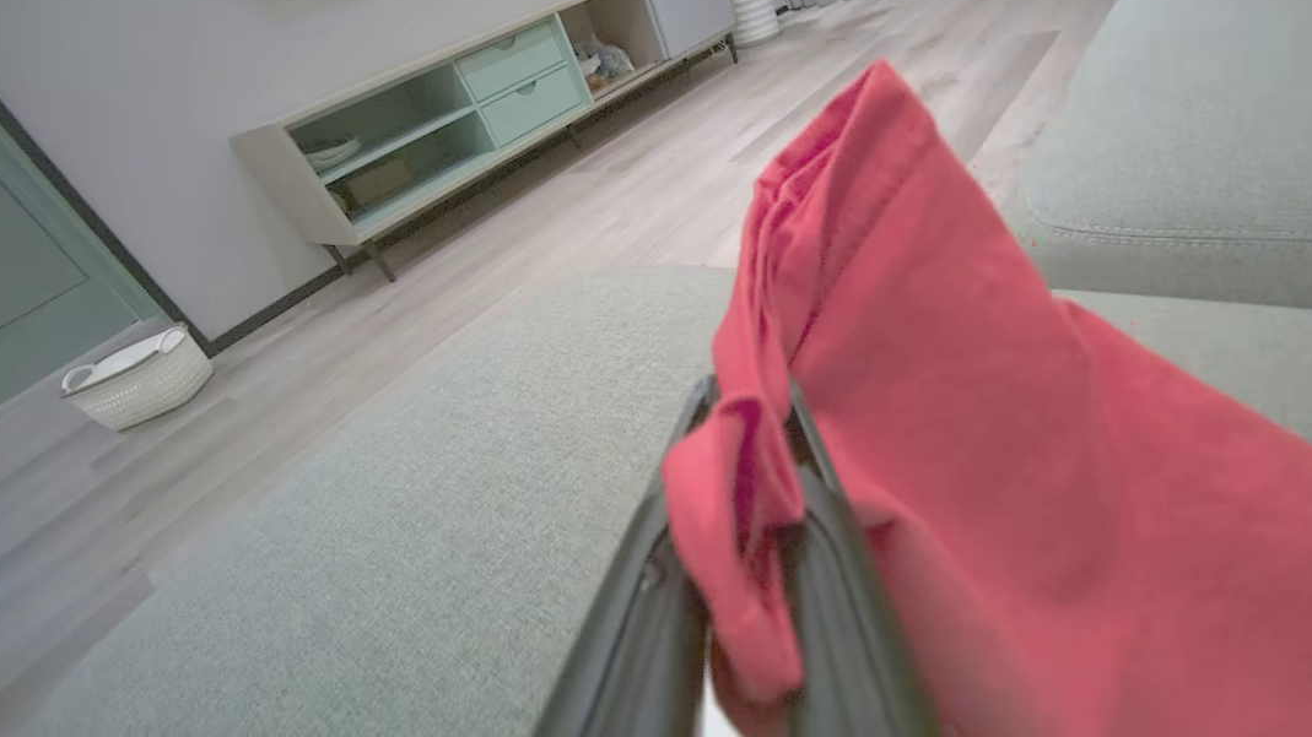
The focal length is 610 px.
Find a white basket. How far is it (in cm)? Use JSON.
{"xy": [136, 375], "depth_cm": 150.2}
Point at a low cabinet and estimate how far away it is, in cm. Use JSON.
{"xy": [493, 110], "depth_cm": 193.8}
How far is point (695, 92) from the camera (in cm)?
262.1
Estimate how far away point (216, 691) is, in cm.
25.9
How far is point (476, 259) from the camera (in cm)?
174.3
